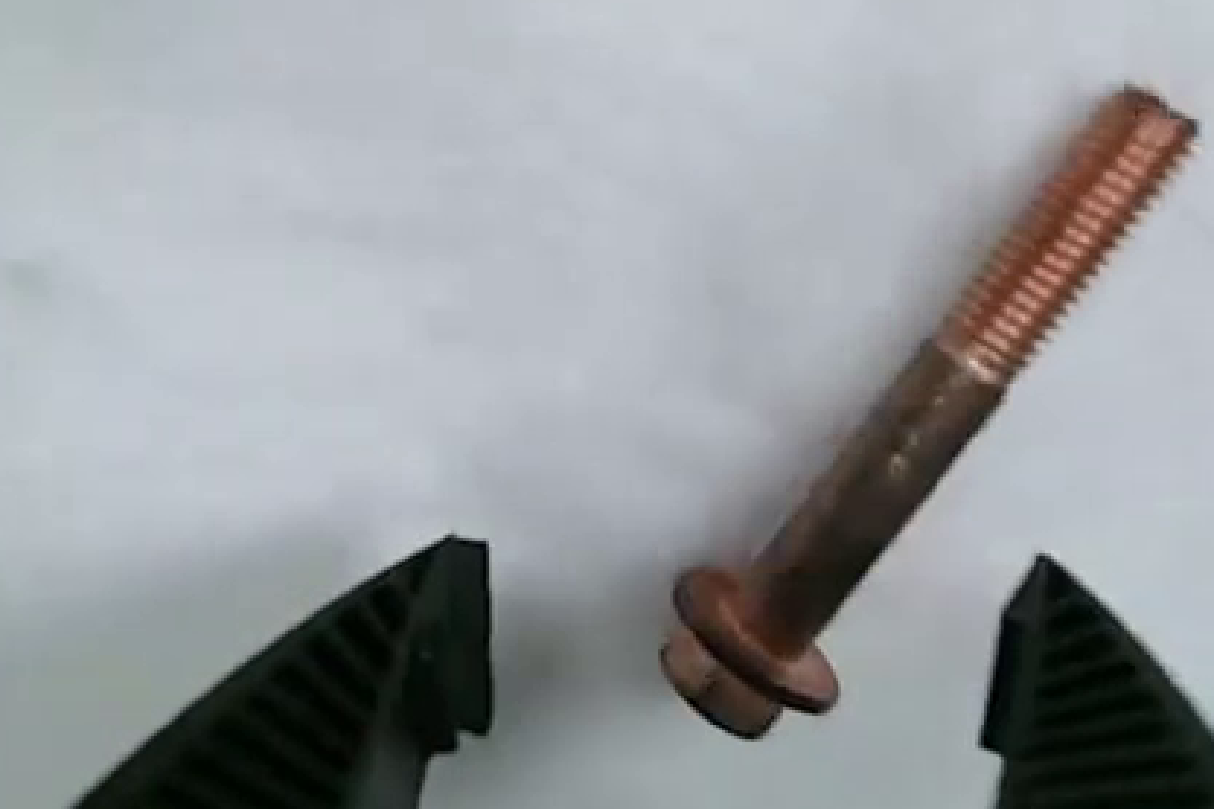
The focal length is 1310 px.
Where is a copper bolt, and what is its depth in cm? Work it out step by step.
Position in the image: (927, 400)
Edges: (707, 717), (1109, 93)
Span in pixels = √((1109 - 707)² + (717 - 93)²) = 742 px
Physical span ≈ 7.6 cm
Distance from the camera = focal length × physical span / span in pixels = 1310 × 7.6 / 742 = 13.4 cm
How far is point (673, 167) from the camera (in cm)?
13.0
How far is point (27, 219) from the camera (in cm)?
12.6
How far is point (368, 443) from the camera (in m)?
0.140
